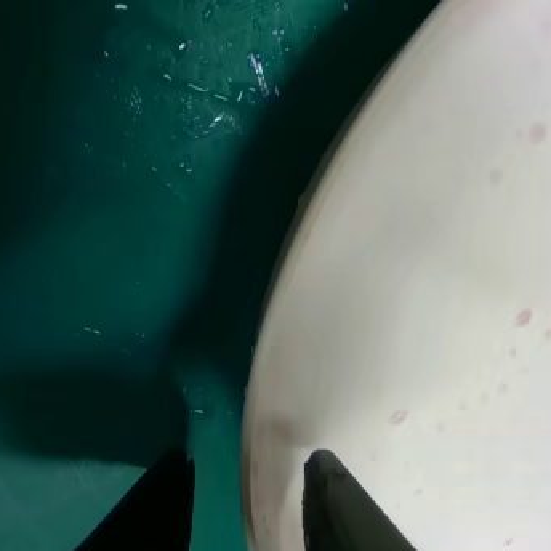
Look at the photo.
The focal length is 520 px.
fingertip offset to the white plate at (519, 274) (millimetres; positive means right and down and forward) = (55, -29, 24)
